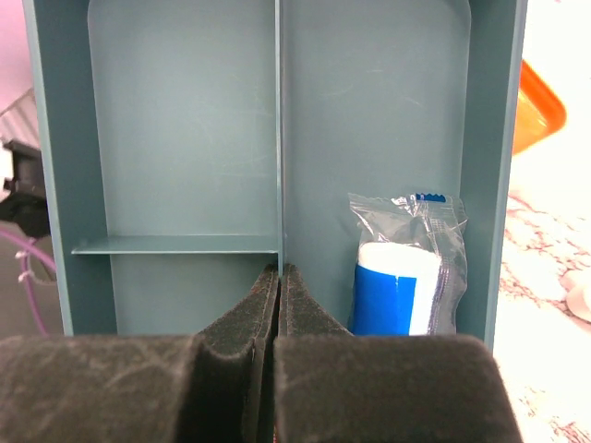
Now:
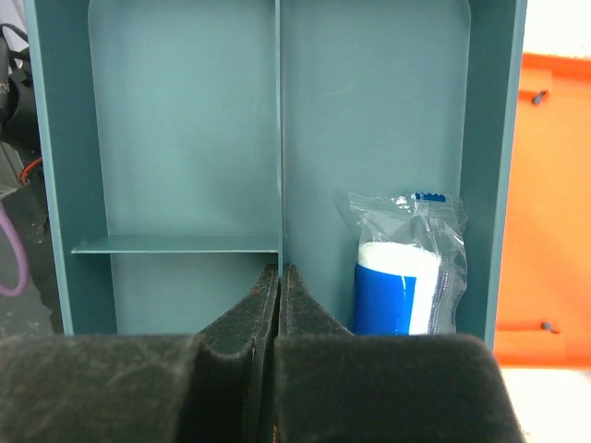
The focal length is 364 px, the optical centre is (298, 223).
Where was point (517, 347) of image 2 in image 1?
hidden
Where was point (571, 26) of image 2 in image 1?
hidden
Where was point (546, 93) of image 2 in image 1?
hidden
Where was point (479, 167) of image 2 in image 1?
moved
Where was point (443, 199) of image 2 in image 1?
moved
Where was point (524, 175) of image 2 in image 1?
hidden
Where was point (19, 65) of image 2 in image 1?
hidden
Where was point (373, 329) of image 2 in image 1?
moved
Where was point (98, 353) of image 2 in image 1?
on the gripper
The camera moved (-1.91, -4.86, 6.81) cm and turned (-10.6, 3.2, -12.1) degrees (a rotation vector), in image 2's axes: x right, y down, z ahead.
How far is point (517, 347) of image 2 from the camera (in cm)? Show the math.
Match in image 1: hidden, so can't triangulate
Estimated depth ≈ 24.2 cm
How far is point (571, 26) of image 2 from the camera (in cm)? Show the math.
Match in image 1: hidden, so can't triangulate
Estimated depth ≈ 35.9 cm
